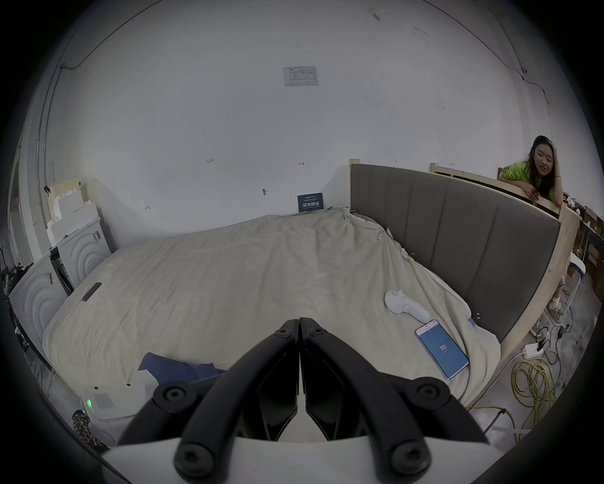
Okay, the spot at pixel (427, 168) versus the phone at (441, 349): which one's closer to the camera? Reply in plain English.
The phone at (441, 349), I think.
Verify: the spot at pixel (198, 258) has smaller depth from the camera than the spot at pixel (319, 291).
No.
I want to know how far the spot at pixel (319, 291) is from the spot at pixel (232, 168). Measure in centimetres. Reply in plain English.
Straight line: 101.4 cm.
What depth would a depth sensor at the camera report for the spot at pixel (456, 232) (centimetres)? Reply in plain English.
35.4 cm.
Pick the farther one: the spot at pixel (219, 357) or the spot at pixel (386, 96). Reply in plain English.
The spot at pixel (386, 96), by depth.
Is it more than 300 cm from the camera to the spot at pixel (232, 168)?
No.
